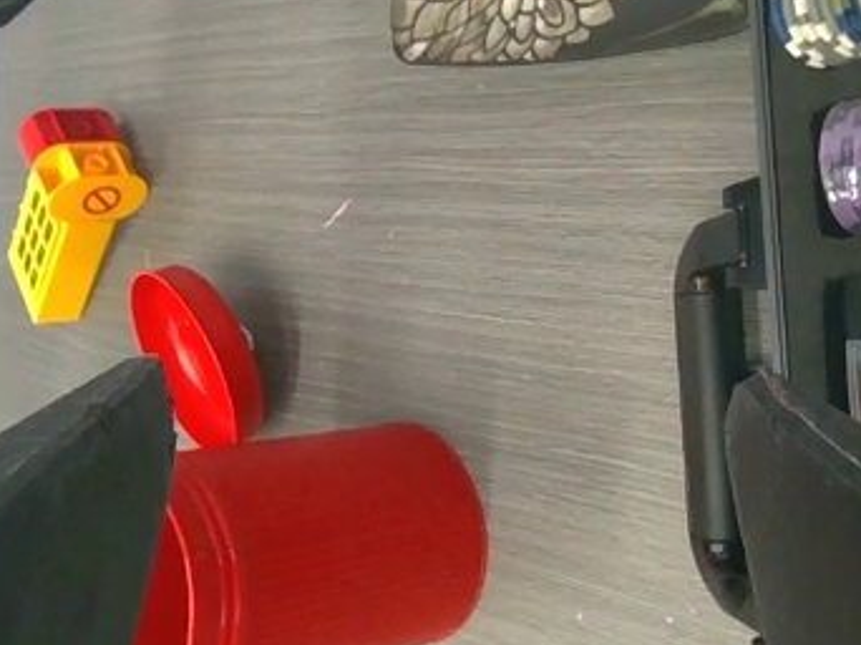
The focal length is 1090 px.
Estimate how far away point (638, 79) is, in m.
0.441
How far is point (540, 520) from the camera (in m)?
0.471
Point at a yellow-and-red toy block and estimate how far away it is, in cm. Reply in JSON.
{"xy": [66, 212], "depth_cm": 67.5}
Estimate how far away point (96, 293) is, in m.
0.738
